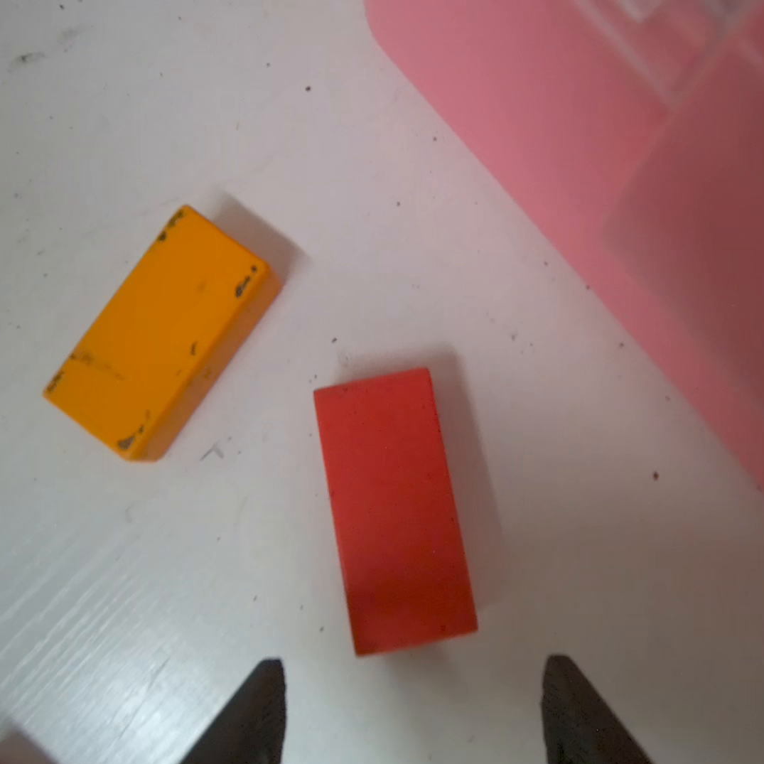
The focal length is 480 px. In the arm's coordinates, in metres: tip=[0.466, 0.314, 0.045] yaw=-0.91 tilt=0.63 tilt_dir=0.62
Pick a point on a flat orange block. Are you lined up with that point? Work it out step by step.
Flat orange block: pixel (162, 332)
Going straight down, the gripper lands at: (405, 645)
Gap right in the image ≈ -0.064 m
Gap up in the image ≈ 0.075 m
Image right, in the arm's axes = (cos(yaw), sin(yaw)) = (cos(-0.91), sin(-0.91)) = (0.614, -0.790)
Image up, in the arm's axes = (-sin(yaw), cos(yaw)) = (0.790, 0.614)
Move = gap right × image right + gap up × image up = -0.064 × (0.614, -0.790) + 0.075 × (0.790, 0.614) = (0.020, 0.097) m
Target = tip + move = (0.466, 0.314) + (0.020, 0.097) = (0.486, 0.411) m
Distance to move = √(0.020² + 0.097²) = 0.099 m
Lined up (within 0.02 m)? 0.099 ≥ 0.02, so no
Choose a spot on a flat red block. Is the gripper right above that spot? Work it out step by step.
Flat red block: pixel (394, 510)
Going straight down, the gripper lands at: (405, 645)
Gap right in the image ≈ -0.003 m
Gap up in the image ≈ 0.033 m
Image right, in the arm's axes = (cos(yaw), sin(yaw)) = (cos(-0.91), sin(-0.91)) = (0.614, -0.790)
Image up, in the arm's axes = (-sin(yaw), cos(yaw)) = (0.790, 0.614)
Move = gap right × image right + gap up × image up = -0.003 × (0.614, -0.790) + 0.033 × (0.790, 0.614) = (0.024, 0.023) m
Target = tip + move = (0.466, 0.314) + (0.024, 0.023) = (0.490, 0.337) m
Distance to move = √(0.024² + 0.023²) = 0.033 m
Lined up (within 0.02 m)? 0.033 ≥ 0.02, so no
